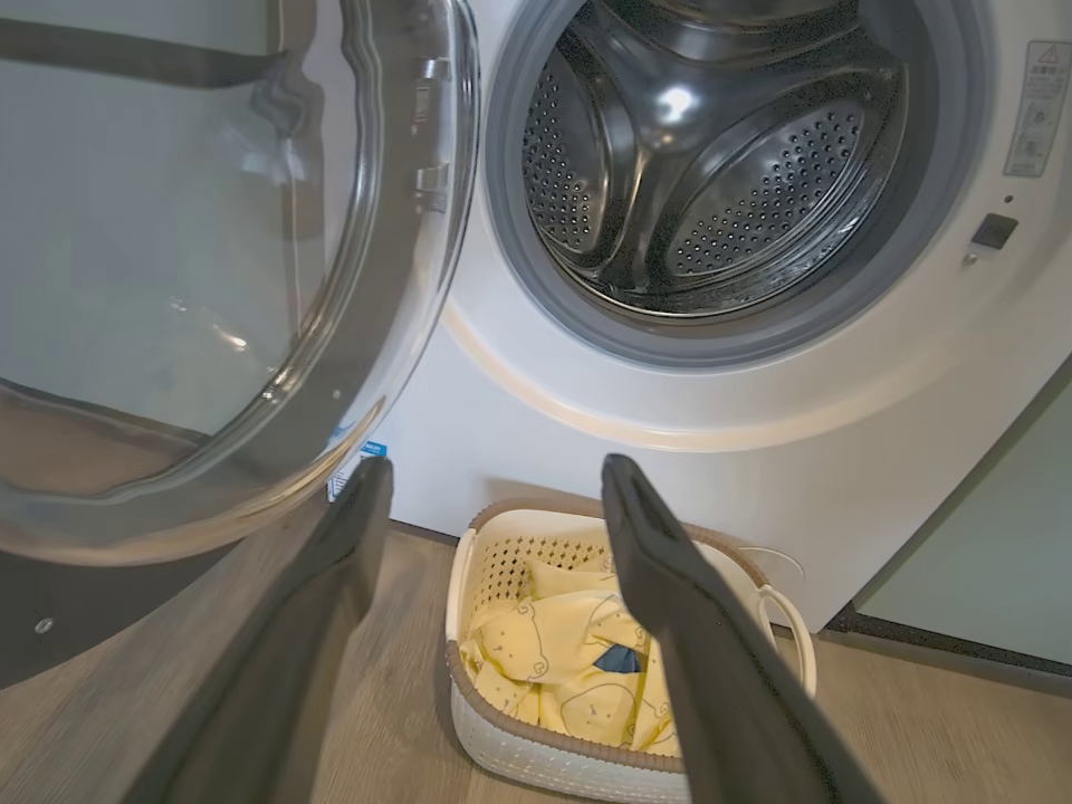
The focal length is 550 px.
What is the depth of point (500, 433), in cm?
55.7
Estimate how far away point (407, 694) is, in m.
0.537
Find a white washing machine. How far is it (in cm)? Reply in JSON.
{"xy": [829, 199], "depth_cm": 39.3}
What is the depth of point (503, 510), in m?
0.557
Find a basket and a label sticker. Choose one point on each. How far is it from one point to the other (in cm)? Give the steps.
Basket: pixel (522, 532), depth ~ 57.0 cm
Label sticker: pixel (1047, 54), depth ~ 30.6 cm
Difference in the image plane ~ 46.6 cm
Depth difference = 57.0 - 30.6 = 26.4 cm
Total distance = sqrt(difference in the image plane**2 + depth difference**2) = sqrt(46.6**2 + 26.4**2) = 53.6 cm
